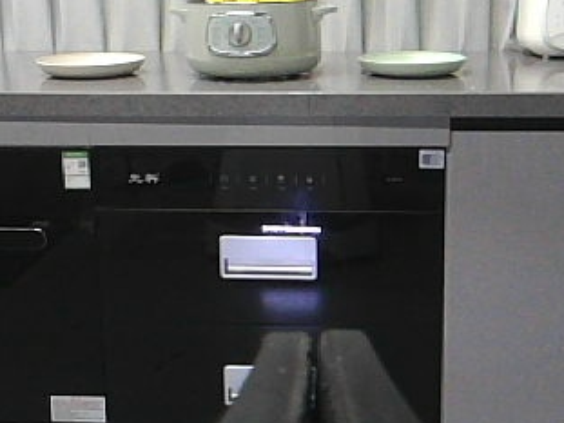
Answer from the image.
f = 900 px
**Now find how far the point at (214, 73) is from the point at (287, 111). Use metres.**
0.18 m or so.

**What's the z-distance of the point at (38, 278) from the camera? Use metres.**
Close to 1.56 m.

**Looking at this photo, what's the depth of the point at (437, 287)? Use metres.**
Approximately 1.49 m.

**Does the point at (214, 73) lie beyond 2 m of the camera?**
No

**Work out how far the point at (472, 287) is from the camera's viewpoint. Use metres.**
That's 1.47 m.

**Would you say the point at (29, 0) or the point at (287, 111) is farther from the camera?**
It's the point at (29, 0).

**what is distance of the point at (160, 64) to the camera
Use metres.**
Looks like 1.79 m.

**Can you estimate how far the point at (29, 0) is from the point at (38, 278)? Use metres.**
Looks like 0.79 m.

